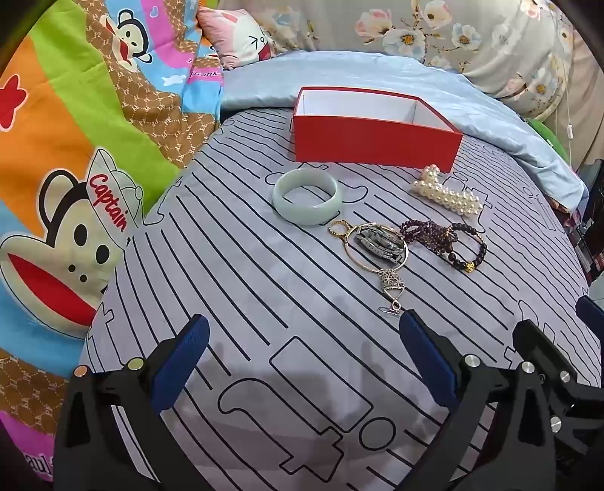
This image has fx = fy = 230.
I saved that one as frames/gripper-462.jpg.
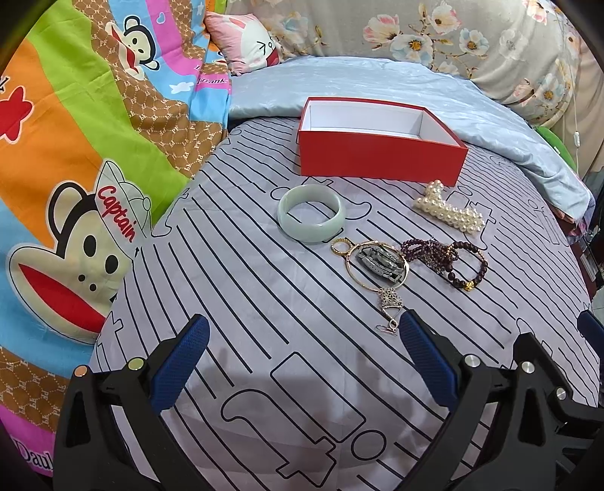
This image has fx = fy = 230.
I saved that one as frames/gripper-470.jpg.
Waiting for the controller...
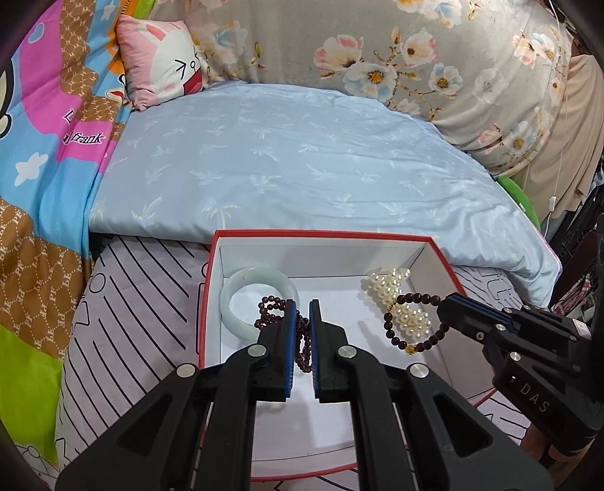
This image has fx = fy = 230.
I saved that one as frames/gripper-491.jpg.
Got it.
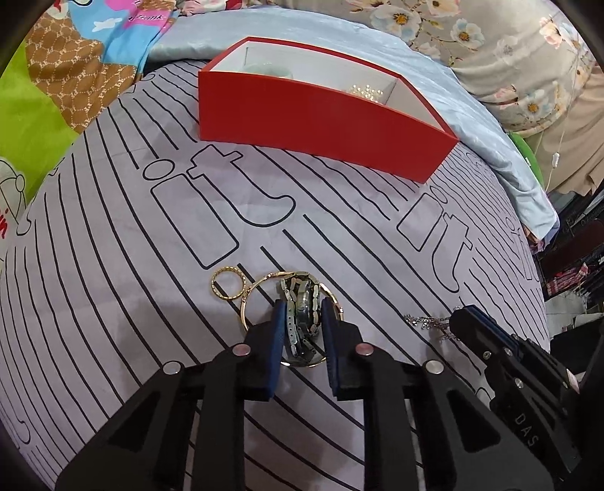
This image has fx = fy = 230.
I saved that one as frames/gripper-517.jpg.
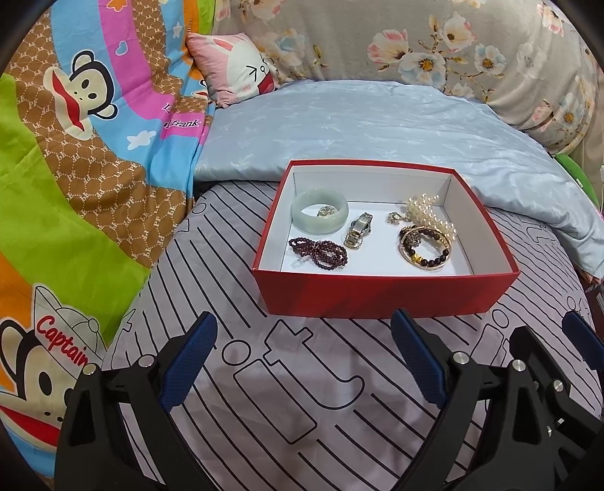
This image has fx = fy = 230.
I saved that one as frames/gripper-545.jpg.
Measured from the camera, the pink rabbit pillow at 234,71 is 25.0 inches away.
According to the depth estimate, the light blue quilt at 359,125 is 17.8 inches from the camera.
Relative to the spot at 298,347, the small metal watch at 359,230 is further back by 3.0 inches.
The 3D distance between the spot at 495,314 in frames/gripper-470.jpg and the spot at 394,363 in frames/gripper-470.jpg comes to 4.9 inches.
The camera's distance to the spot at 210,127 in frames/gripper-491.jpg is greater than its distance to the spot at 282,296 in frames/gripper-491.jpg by 7.0 inches.
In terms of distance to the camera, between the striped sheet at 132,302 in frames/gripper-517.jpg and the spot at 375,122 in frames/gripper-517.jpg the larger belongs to the spot at 375,122 in frames/gripper-517.jpg.
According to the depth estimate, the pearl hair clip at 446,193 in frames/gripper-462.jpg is 8.9 inches from the camera.
